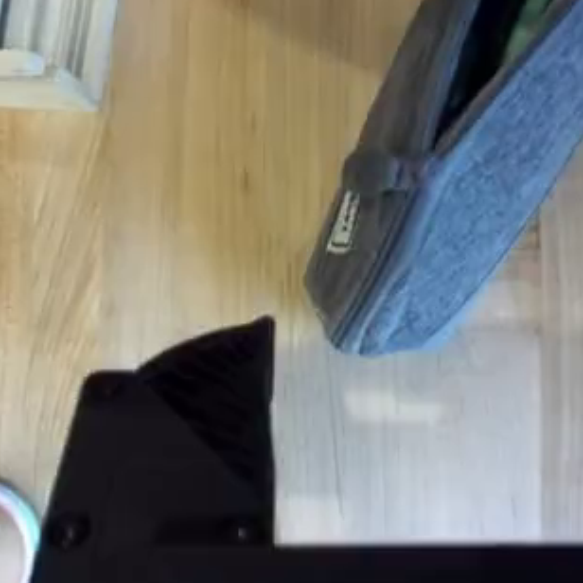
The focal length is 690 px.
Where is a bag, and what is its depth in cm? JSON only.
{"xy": [493, 131], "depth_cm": 25.3}
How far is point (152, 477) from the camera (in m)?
0.115
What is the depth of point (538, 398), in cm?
32.0
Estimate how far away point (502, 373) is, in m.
0.325
